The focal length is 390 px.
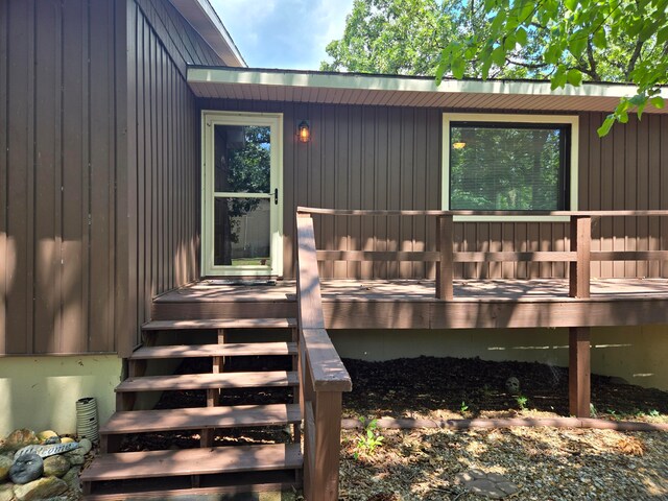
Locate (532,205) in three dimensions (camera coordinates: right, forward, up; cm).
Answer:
(245, 486, 56)

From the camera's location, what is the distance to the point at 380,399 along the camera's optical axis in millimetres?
3707

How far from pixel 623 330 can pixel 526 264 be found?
1267mm

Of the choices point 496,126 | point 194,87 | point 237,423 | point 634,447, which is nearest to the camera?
point 237,423

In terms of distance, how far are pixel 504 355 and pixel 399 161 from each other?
2.58 m

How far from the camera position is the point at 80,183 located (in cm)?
265

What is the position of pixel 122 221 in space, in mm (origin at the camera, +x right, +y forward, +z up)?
(-1413, 2633, 192)

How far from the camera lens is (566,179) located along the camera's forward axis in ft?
15.9

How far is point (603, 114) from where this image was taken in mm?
4824

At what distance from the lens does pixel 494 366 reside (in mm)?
4441

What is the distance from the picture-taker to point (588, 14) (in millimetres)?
2363

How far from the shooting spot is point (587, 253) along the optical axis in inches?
125

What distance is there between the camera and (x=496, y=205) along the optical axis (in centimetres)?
483

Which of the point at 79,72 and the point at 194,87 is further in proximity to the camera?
the point at 194,87

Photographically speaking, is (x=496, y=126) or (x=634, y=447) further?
(x=496, y=126)

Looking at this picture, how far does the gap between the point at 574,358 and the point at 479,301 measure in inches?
39.2

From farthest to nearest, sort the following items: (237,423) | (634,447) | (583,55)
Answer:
(583,55), (634,447), (237,423)

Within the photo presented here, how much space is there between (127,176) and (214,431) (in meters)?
1.77

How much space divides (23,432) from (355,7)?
2201 cm

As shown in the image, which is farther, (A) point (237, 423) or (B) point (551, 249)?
(B) point (551, 249)

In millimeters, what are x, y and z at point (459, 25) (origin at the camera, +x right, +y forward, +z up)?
(4673, 14633, 8357)

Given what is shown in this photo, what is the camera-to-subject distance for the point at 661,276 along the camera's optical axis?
16.4ft

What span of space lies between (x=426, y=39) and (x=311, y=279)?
15668 millimetres
